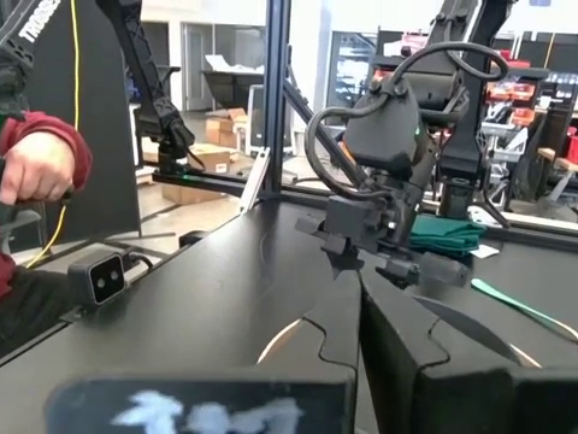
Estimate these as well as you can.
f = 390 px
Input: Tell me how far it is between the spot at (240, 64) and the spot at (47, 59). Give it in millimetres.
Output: 2958 mm
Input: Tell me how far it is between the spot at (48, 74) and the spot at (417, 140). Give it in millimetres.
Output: 2394 mm
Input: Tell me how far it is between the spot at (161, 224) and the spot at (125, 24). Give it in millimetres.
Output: 2237 mm
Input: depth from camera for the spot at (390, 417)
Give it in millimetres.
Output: 70 mm
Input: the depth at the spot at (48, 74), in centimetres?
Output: 214.5 cm
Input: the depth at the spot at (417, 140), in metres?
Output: 0.324 m
